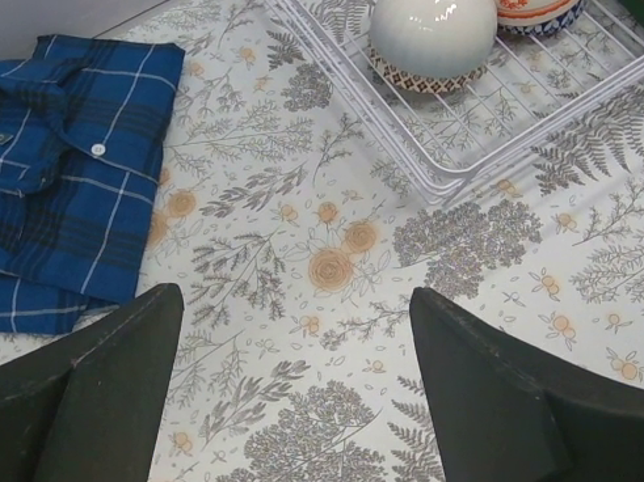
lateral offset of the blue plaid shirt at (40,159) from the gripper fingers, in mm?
About 252 mm to the left, I think.
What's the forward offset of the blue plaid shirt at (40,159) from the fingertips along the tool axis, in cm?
29.1 cm forward.
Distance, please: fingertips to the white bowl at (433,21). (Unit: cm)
The white bowl at (433,21) is 37.0 cm away.
